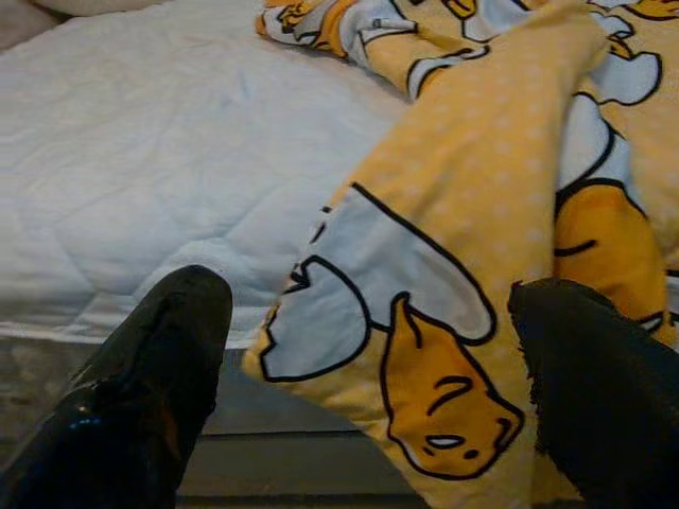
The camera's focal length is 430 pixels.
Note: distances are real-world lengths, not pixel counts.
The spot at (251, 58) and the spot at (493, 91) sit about 47.9 cm from each other.
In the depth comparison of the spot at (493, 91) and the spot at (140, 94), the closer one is the spot at (493, 91).
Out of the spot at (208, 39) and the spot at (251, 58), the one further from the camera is the spot at (208, 39).
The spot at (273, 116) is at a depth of 53.5 cm.
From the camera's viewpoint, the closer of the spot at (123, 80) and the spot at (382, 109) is the spot at (382, 109).
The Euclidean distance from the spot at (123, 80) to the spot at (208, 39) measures 19.4 cm.
